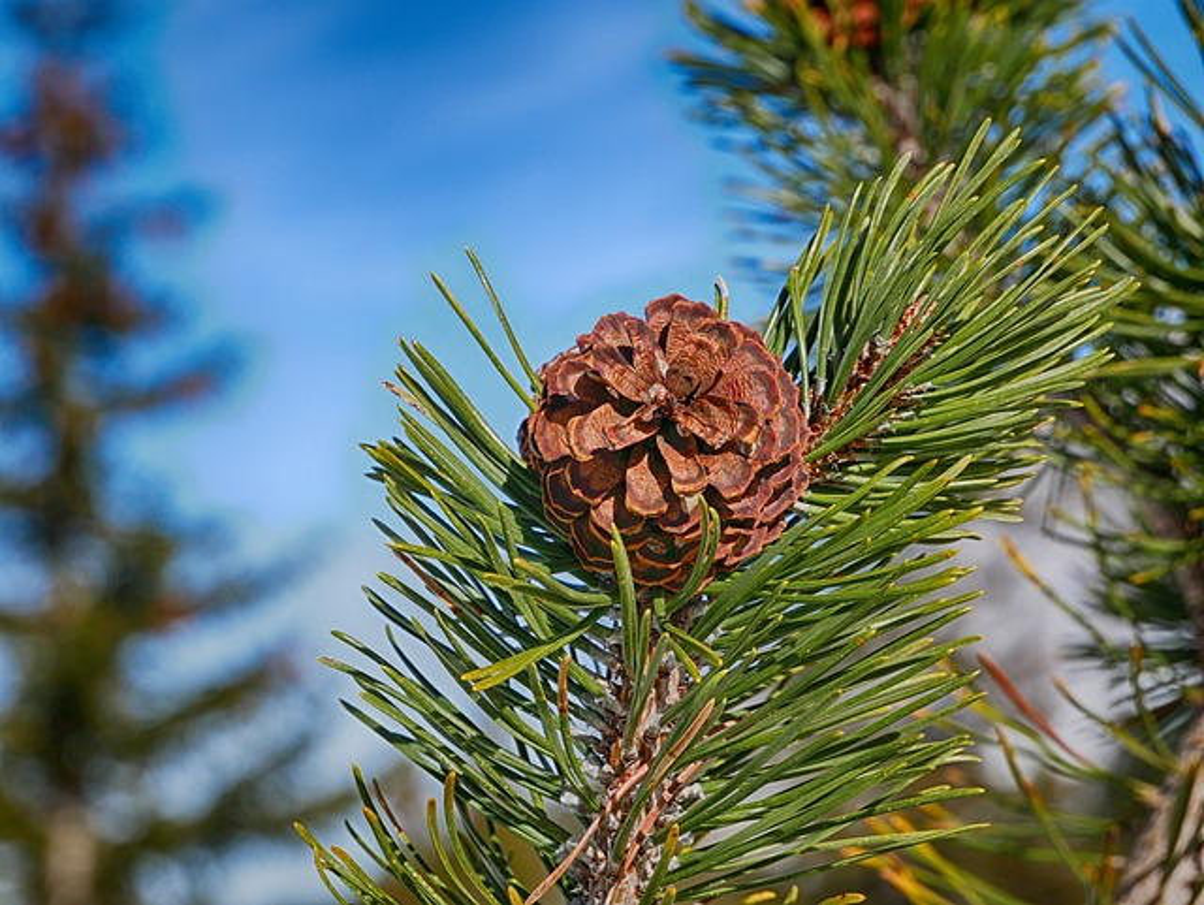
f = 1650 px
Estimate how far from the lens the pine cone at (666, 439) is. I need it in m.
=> 0.250
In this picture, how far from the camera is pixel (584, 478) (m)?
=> 0.248
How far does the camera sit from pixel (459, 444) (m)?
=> 0.261
